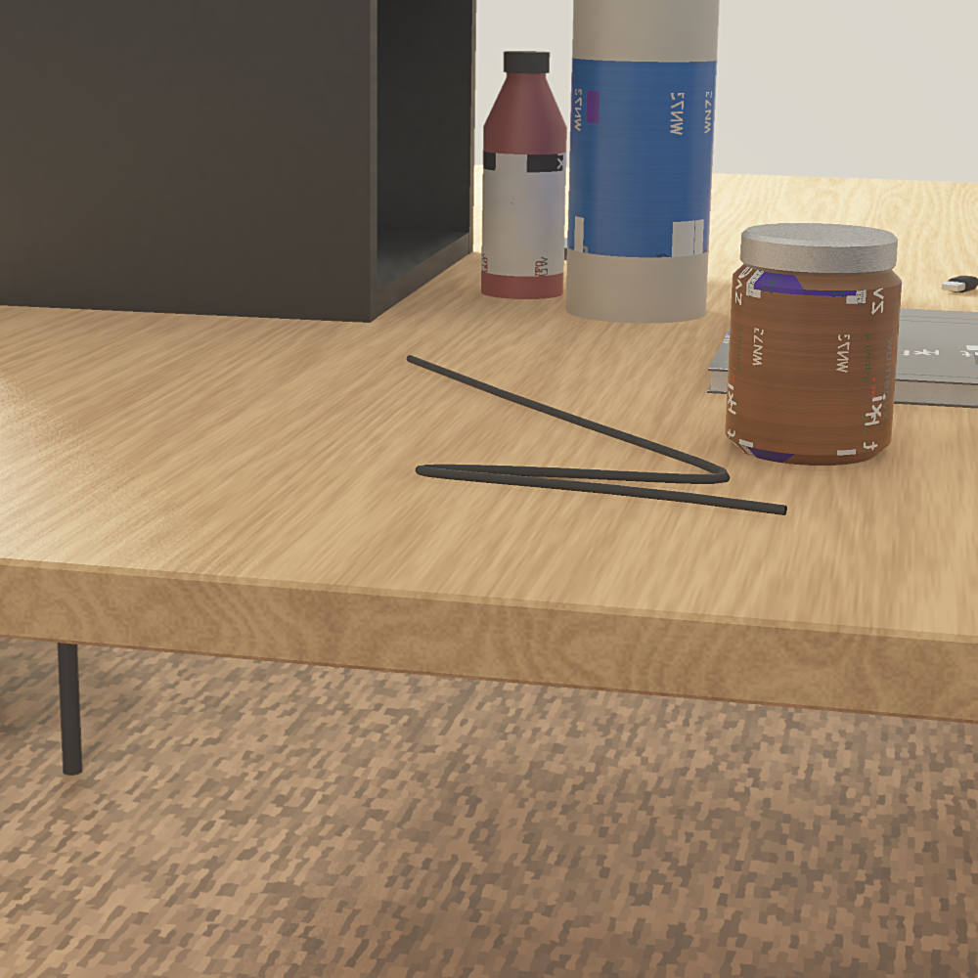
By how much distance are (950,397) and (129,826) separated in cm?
187.5

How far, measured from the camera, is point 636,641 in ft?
2.13

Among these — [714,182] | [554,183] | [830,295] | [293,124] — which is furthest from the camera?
[714,182]

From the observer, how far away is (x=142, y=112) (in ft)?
3.83

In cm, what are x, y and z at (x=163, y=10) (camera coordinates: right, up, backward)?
(-19.1, 28.1, -114.9)

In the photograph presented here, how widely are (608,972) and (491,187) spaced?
126.2cm

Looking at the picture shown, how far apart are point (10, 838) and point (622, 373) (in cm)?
178.2

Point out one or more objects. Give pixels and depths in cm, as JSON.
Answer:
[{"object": "jar", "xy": [813, 343], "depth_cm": 82.5}]

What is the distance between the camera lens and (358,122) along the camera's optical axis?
1.15 m

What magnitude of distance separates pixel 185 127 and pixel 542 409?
14.00 inches

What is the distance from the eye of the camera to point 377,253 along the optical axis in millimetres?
1344

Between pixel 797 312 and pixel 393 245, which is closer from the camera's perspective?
pixel 797 312

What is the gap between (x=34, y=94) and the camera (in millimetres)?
1176

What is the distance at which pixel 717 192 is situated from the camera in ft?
6.30

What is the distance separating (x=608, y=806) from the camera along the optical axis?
2.72 meters

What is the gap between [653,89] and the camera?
1150mm

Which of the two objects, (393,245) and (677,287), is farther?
(393,245)

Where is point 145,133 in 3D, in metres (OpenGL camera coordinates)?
(-0.206, 0.213, -1.170)
